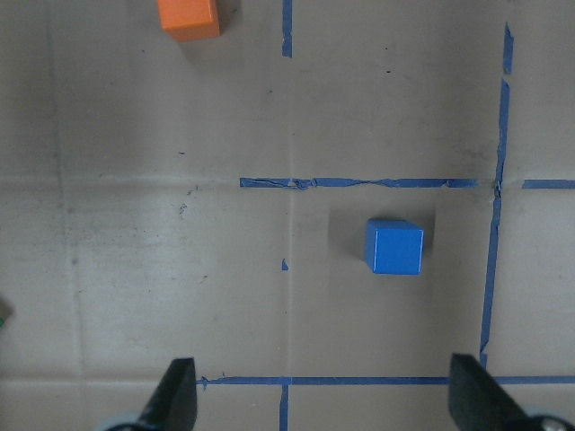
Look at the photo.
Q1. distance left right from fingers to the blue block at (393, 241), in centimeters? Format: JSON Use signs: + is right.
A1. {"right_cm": 9.3}

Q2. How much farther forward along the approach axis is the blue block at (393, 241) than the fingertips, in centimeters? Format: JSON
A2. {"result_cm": 26.4}

